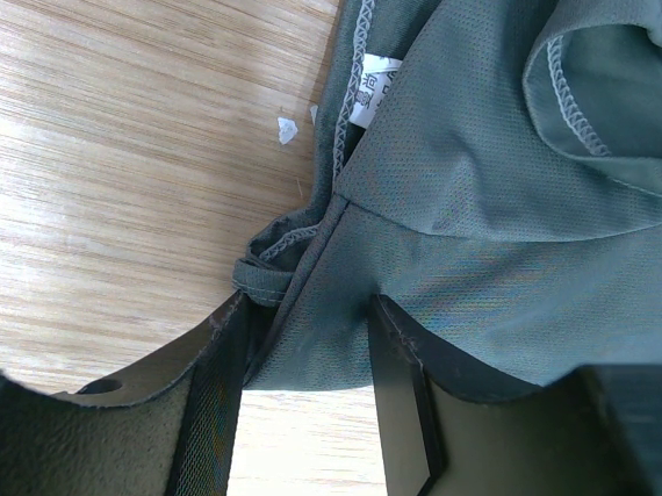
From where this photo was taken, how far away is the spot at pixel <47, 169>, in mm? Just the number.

123

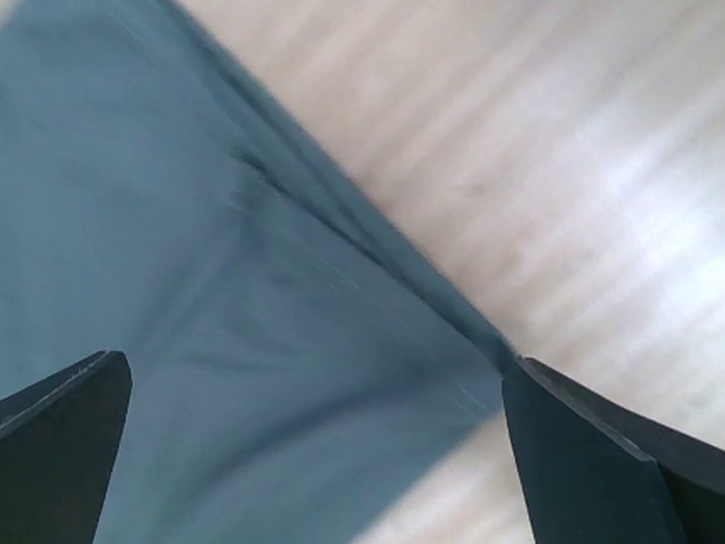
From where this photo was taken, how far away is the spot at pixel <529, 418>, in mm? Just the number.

134

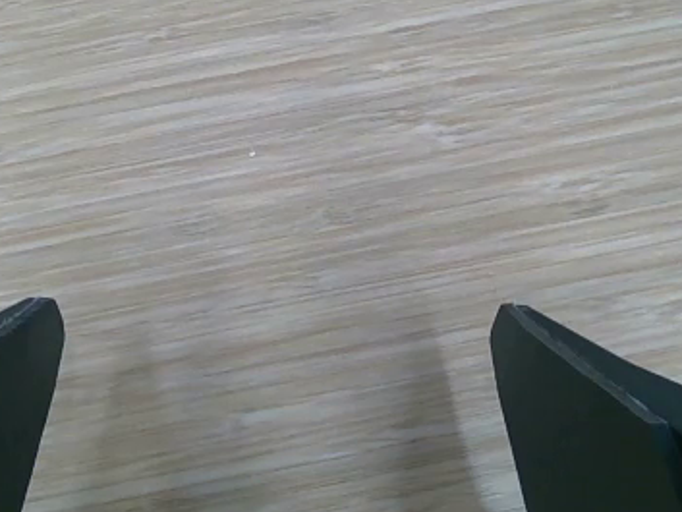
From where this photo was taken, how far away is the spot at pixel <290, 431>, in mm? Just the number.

184

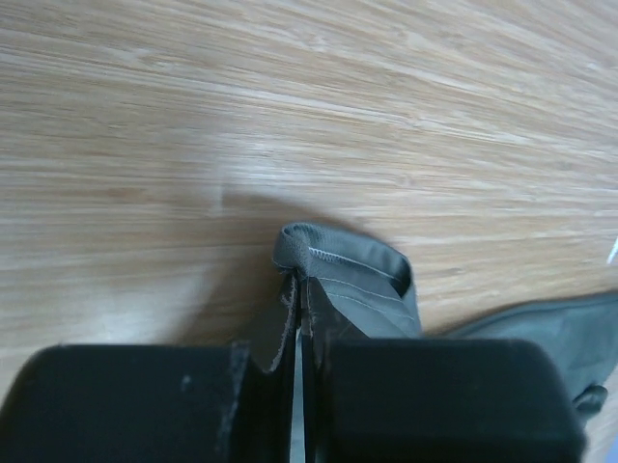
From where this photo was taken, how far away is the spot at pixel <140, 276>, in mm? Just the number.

143

